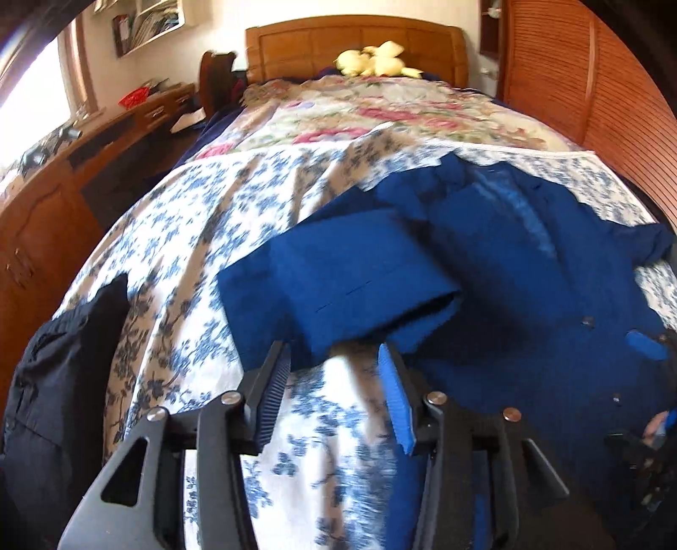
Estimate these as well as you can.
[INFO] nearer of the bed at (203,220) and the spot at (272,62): The bed at (203,220).
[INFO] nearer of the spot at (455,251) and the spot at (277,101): The spot at (455,251).
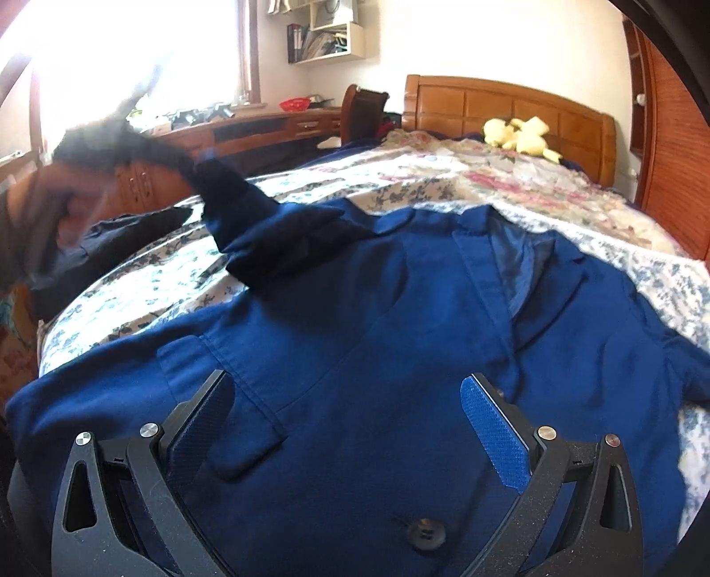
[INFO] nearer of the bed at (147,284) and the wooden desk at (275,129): The bed.
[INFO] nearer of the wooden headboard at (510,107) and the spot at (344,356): The spot at (344,356).
